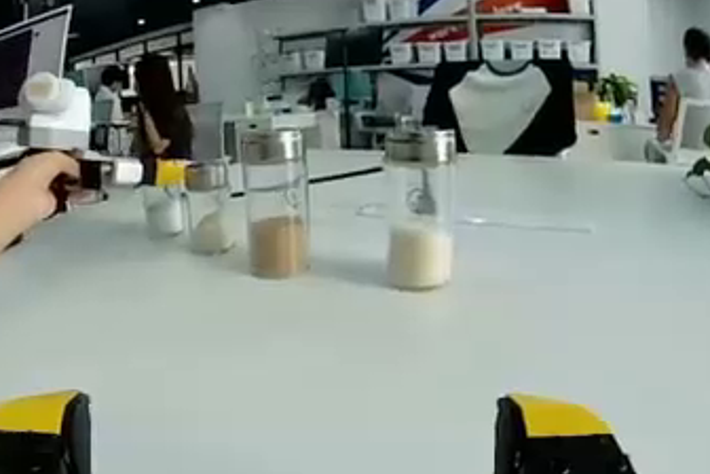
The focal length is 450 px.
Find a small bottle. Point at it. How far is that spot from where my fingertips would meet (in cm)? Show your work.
Where the fingertips would meet: pixel (329, 382), depth ≈ 12.8 cm
Small bottle: pixel (421, 153), depth ≈ 30.9 cm
Forward = object depth - fingertip depth = 30.9 - 12.8 = 18.1 cm
Right of the fingertips ≈ 8.1 cm
Down from the fingertips ≈ -8.9 cm
Distance = √(forward² + right² + down²) = √(18.1² + 8.1² + (-8.9)²) = 21.7 cm
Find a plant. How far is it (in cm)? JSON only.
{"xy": [615, 85], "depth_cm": 234.3}
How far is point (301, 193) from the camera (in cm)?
37.1
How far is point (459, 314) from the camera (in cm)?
29.0
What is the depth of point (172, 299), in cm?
34.5
